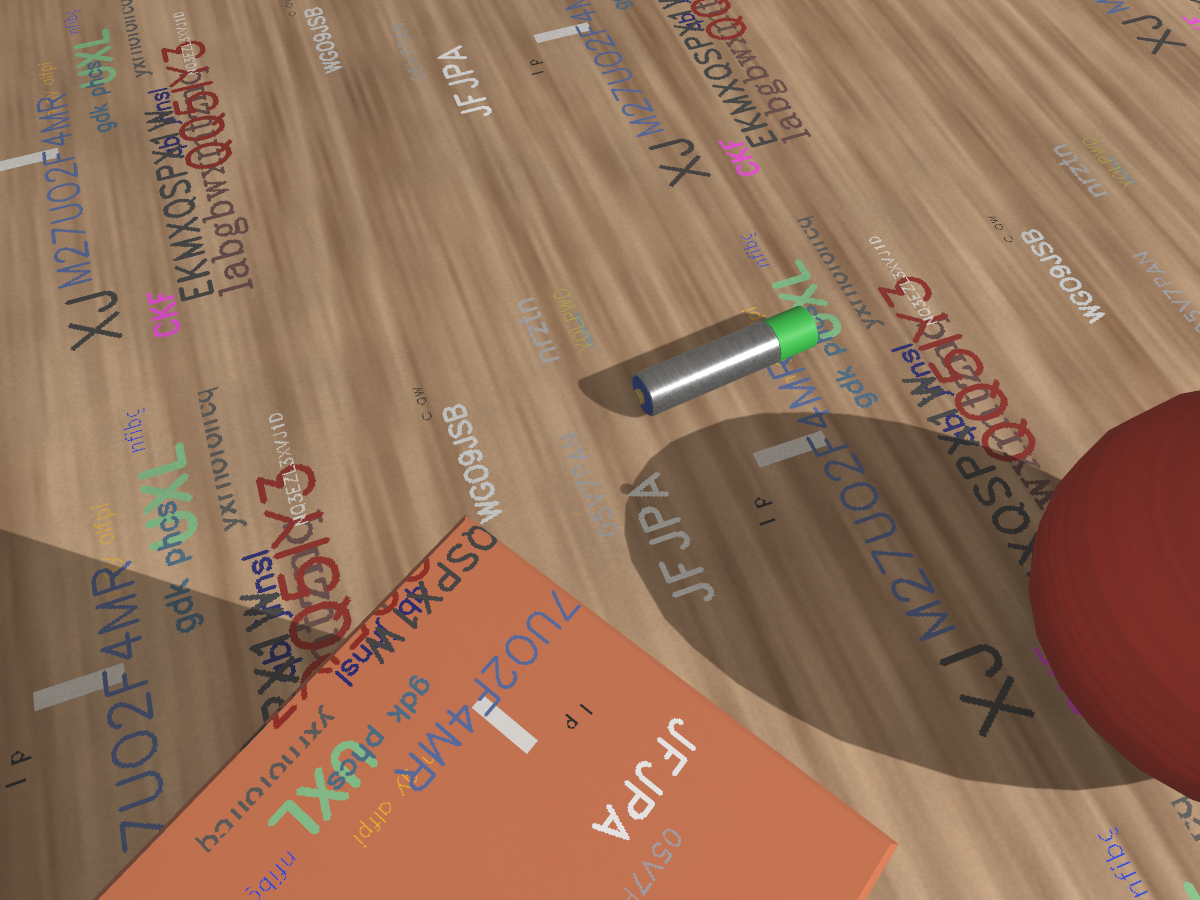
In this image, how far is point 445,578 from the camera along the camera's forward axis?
117mm

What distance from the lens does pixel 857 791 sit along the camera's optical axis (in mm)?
179

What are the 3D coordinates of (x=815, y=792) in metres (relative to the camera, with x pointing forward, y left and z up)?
(0.104, -0.023, -0.037)

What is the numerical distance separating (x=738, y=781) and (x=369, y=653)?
4.4cm

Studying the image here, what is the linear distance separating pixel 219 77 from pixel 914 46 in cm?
20.5

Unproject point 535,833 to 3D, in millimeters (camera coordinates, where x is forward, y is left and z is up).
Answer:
(102, 7, -41)

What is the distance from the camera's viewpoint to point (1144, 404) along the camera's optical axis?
0.731ft

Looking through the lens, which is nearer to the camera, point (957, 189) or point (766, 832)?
point (766, 832)

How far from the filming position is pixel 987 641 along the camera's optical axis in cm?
19.4

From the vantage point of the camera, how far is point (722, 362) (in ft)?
0.711

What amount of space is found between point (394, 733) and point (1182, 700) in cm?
11.5

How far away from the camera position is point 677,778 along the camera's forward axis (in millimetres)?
105

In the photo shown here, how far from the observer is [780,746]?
7.22 inches

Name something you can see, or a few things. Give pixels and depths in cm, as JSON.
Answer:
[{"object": "battery", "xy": [724, 360], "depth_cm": 21.7}]

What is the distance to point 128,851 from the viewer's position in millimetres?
174

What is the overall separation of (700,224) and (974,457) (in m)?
0.091

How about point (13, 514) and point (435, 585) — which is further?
point (13, 514)
